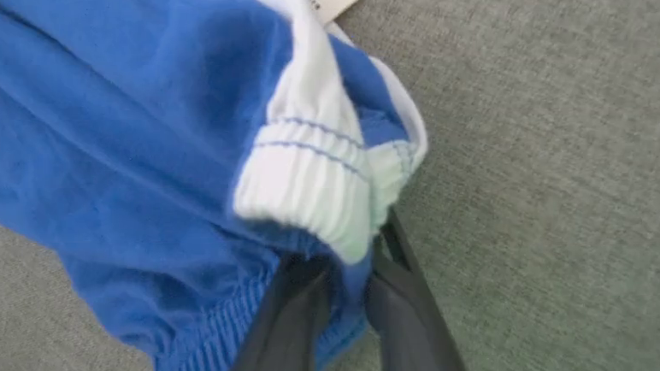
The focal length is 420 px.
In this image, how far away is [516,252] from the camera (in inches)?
4.60

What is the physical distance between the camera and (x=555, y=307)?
0.114 meters

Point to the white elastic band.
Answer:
[316,174]

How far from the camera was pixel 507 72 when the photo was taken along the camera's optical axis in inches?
4.70

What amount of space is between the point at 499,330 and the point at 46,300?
0.526 feet

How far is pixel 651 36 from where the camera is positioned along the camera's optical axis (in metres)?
0.110

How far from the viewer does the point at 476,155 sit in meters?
0.121

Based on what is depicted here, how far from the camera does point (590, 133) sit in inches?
4.43

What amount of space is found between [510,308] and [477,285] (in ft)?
0.035

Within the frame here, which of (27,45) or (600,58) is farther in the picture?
(27,45)

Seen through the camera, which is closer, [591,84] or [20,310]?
[591,84]

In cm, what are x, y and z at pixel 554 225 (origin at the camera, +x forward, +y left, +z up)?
(11.4, -6.2, -1.1)

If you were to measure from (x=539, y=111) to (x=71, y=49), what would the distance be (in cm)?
14.6

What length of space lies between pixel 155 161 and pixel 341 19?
73mm

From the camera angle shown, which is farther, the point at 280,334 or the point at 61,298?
the point at 61,298

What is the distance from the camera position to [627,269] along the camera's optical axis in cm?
10.9

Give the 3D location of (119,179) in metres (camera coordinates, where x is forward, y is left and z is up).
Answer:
(0.134, 0.066, 0.002)

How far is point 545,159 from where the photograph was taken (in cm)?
11.5
